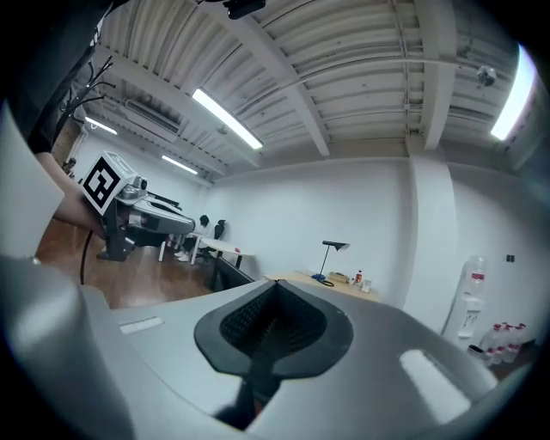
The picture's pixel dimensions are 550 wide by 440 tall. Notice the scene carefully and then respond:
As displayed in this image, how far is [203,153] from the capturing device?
3.70m

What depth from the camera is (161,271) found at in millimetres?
1717

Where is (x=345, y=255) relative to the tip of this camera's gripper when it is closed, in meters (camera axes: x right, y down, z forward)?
(0.999, 0.534, 1.611)

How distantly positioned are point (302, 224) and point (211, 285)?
1.94 meters

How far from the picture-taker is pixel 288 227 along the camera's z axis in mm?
2419

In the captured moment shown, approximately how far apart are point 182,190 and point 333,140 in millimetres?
5729

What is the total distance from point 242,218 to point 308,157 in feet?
6.99

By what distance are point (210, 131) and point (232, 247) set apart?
226.8 cm

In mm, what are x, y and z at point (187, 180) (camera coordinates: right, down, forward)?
(-3870, -1537, 4909)

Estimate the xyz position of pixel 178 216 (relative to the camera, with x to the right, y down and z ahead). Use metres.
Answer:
(-0.159, 0.001, 0.180)

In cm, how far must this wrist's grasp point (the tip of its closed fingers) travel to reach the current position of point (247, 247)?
298.9

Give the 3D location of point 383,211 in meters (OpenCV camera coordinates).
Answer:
(1.513, -0.049, 1.536)

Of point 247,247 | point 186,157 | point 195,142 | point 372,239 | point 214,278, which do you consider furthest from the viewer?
point 186,157

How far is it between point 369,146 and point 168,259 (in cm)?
456.1

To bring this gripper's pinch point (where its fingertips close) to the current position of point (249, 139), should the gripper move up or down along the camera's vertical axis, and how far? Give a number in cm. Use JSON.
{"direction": "up", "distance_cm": 125.0}

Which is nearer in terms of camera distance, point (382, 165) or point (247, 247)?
point (382, 165)

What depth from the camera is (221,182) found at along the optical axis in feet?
15.41

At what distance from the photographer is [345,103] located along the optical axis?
1389 mm

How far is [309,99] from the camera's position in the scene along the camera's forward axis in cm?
142.6

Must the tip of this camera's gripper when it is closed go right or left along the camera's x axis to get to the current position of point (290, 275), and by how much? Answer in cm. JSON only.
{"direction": "right", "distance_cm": 16.7}

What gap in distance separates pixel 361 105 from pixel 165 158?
5640mm

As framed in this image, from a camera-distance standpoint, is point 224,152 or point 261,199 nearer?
point 261,199

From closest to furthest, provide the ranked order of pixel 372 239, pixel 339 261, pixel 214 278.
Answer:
pixel 372 239 < pixel 339 261 < pixel 214 278

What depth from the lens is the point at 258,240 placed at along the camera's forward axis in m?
2.79

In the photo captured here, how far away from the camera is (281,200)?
105.71 inches

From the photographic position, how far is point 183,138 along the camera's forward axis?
3.11 meters

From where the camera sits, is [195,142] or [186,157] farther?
[186,157]
